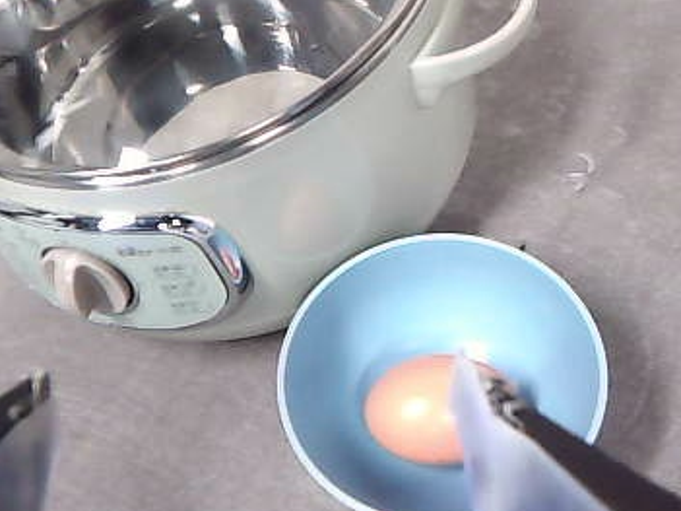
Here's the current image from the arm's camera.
**Question:** Check whether point (x=501, y=129) lies at a greater depth than the egg seen at (x=412, y=408).
**Answer:** Yes

**Question:** The plate seen at (x=538, y=307) and point (x=505, y=171): how much farther off is the second one, in mm? Roughly is fine.
**Answer:** 88 mm

**Question:** Is point (x=416, y=496) located more distant from the camera compared to point (x=97, y=102)?
**Answer:** No

**Question:** Is point (x=66, y=210) less than 200 mm out from the lens?
**Answer:** No

**Question:** I'm wondering how far the plate seen at (x=538, y=307) is from the egg seen at (x=412, y=408). Report lengths in mm. Roughly is fine.
**Answer:** 65 mm

